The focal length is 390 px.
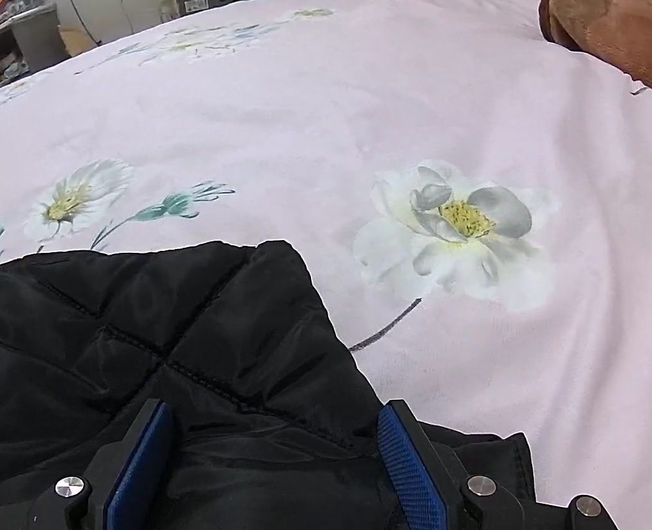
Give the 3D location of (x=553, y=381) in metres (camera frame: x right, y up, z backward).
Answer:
(0.085, -0.039, -0.122)

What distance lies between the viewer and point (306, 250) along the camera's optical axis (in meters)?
0.180

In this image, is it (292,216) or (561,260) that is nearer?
(561,260)

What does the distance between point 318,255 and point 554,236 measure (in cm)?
11.7

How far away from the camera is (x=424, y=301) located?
0.154 m

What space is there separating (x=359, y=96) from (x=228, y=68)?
0.184 meters

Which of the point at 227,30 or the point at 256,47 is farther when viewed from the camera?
the point at 227,30

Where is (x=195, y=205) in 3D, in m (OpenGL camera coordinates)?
(-0.075, 0.036, -0.221)

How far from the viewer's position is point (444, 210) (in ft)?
0.623

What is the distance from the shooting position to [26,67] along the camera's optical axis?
1.050 m

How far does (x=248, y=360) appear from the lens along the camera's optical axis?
122 millimetres

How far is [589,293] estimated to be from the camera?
144 millimetres

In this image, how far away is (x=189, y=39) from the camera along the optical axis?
0.548 meters

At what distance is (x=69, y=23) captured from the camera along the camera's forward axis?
127.1 cm

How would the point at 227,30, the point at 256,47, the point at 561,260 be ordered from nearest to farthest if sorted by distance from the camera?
1. the point at 561,260
2. the point at 256,47
3. the point at 227,30

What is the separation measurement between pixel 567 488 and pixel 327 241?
0.472 ft

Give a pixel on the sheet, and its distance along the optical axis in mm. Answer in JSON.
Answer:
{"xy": [405, 105], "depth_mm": 277}

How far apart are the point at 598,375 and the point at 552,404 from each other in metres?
0.026
